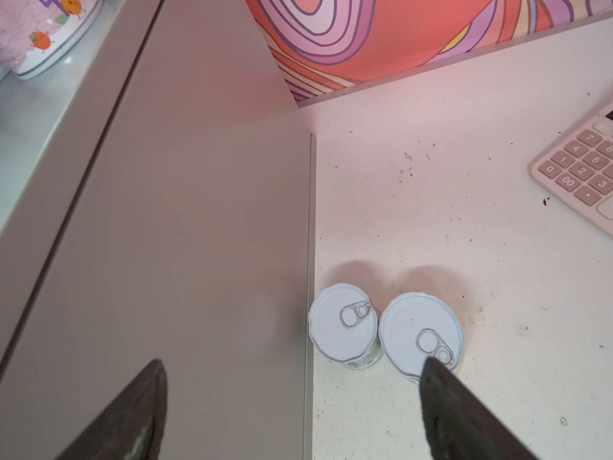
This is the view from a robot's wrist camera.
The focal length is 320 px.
**Question:** How big is the sideways gap from the hand to the can seen at (x=342, y=314), and which way (centimetres)?
**Answer:** 6.1 to the right

**Question:** Looking down the gripper's axis, how far ahead of the tips is the can seen at (x=342, y=314) (centimetres)? Just the number.
**Answer:** 18.8

